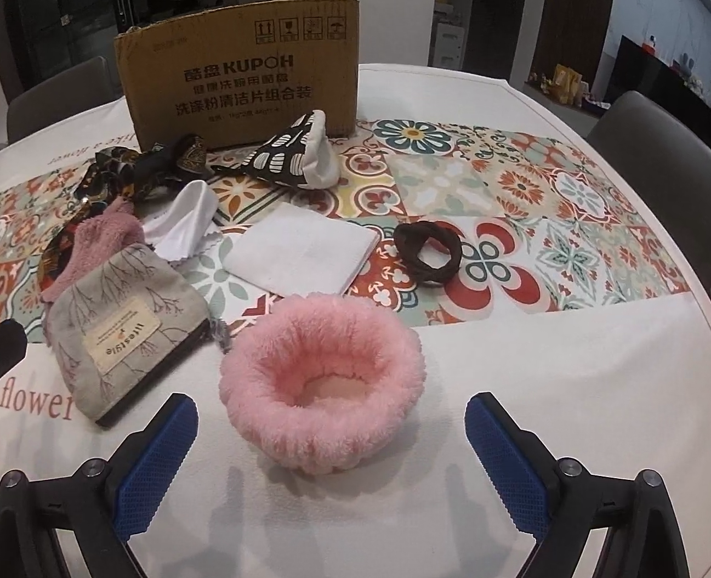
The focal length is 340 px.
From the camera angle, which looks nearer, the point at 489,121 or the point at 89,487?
the point at 89,487

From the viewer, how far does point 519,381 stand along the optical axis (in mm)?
175

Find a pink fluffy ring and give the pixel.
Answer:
(326,376)

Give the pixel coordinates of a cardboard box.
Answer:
(244, 80)

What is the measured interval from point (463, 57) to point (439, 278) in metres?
3.733

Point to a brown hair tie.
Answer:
[427, 250]

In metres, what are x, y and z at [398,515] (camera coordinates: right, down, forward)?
(0.022, 0.104, 0.130)

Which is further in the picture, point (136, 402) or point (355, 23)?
point (355, 23)

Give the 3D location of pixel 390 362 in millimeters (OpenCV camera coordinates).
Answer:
(14, 28, 129)

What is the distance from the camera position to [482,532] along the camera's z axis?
12.4 cm

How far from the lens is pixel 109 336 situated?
155 millimetres

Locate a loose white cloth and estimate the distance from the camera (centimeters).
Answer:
[183, 228], 21.6 centimeters

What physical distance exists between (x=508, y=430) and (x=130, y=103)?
0.374 m

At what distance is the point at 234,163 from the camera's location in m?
0.299

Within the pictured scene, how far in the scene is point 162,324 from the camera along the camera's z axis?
168 mm

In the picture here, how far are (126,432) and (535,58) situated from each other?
282.4 cm

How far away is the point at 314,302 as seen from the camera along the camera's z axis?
0.455ft

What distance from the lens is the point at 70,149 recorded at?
0.357 m

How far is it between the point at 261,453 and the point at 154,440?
0.260ft

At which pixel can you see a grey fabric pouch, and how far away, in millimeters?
[123,327], 161 millimeters

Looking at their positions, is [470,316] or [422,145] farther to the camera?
[422,145]

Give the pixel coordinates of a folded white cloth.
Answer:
(304,250)

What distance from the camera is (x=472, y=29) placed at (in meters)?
2.499
